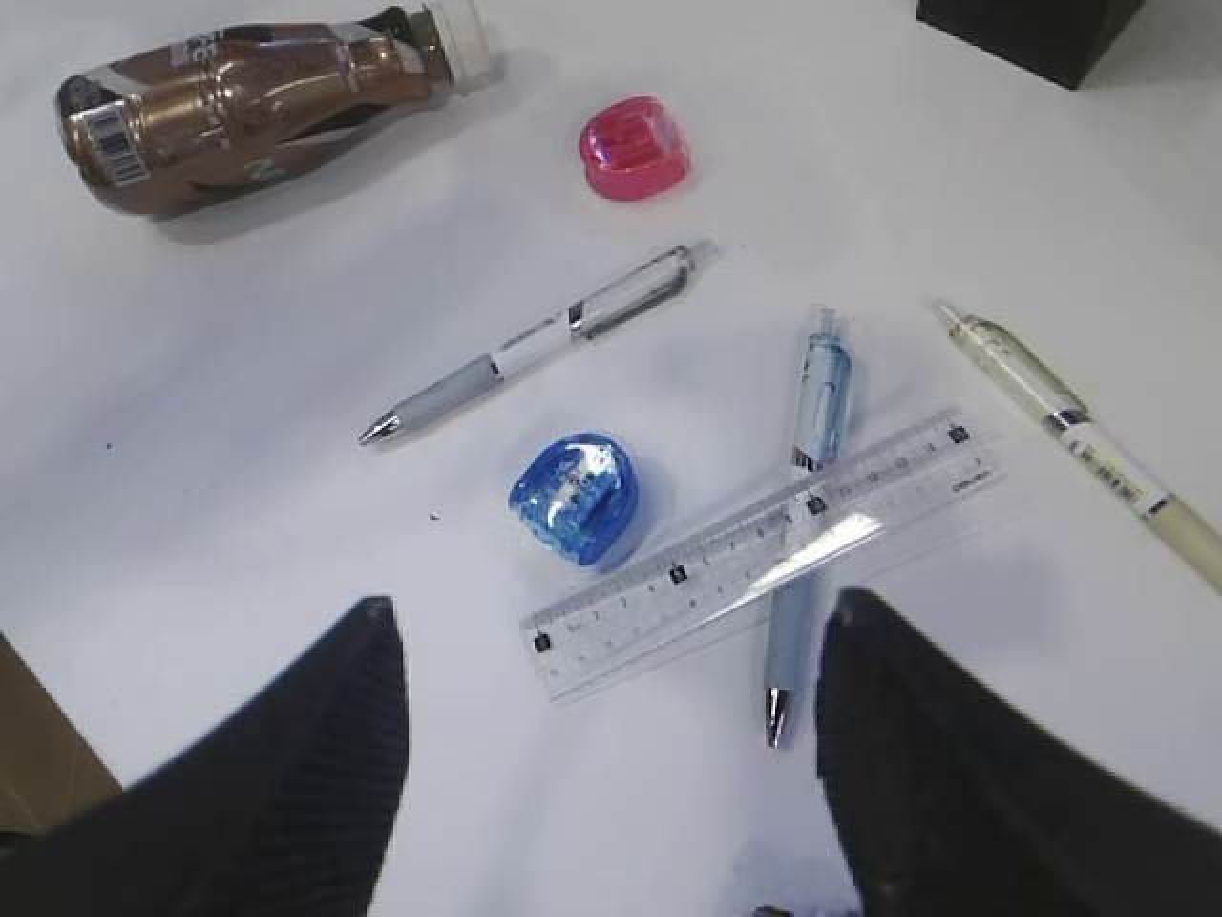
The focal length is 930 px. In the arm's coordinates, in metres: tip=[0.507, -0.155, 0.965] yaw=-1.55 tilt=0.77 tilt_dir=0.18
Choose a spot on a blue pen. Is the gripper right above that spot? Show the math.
Blue pen: at (825, 367)
Where the gripper would land: (685, 693)
Gap right in the image ≈ 0.052 m
Gap up in the image ≈ 0.107 m
Image right, in the arm's axes = (cos(yaw), sin(yaw)) = (cos(-1.55), sin(-1.55)) = (0.021, -1.000)
Image up, in the arm's axes = (-sin(yaw), cos(yaw)) = (1.000, 0.021)
Move = gap right · image right + gap up · image up = 0.052 · (0.021, -1.000) + 0.107 · (1.000, 0.021) = (0.108, -0.050) m
Target = tip + move = (0.507, -0.155) + (0.108, -0.050) = (0.615, -0.205) m
Distance to move = √(0.108² + (-0.050)²) = 0.119 m
Lined up (within 0.02 m)? 0.119 ≥ 0.02, so no
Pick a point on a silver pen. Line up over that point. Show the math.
Silver pen: at (655, 281)
Where the gripper would land: (685, 693)
Gap right in the image ≈ -0.006 m
Gap up in the image ≈ 0.147 m
Image right, in the arm's axes = (cos(yaw), sin(yaw)) = (cos(-1.55), sin(-1.55)) = (0.021, -1.000)
Image up, in the arm's axes = (-sin(yaw), cos(yaw)) = (1.000, 0.021)
Move = gap right · image right + gap up · image up = -0.006 · (0.021, -1.000) + 0.147 · (1.000, 0.021) = (0.147, 0.009) m
Target = tip + move = (0.507, -0.155) + (0.147, 0.009) = (0.654, -0.146) m
Distance to move = √(0.147² + 0.009²) = 0.147 m
Lined up before moving (within 0.02 m)? 0.147 ≥ 0.02, so no
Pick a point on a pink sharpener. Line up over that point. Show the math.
Pink sharpener: at (634, 148)
Where the gripper would land: (685, 693)
Gap right in the image ≈ -0.012 m
Gap up in the image ≈ 0.204 m
Image right, in the arm's axes = (cos(yaw), sin(yaw)) = (cos(-1.55), sin(-1.55)) = (0.021, -1.000)
Image up, in the arm's axes = (-sin(yaw), cos(yaw)) = (1.000, 0.021)
Move = gap right · image right + gap up · image up = -0.012 · (0.021, -1.000) + 0.204 · (1.000, 0.021) = (0.204, 0.016) m
Target = tip + move = (0.507, -0.155) + (0.204, 0.016) = (0.711, -0.139) m
Distance to move = √(0.204² + 0.016²) = 0.205 m
Lined up before moving (within 0.02 m)? 0.205 ≥ 0.02, so no
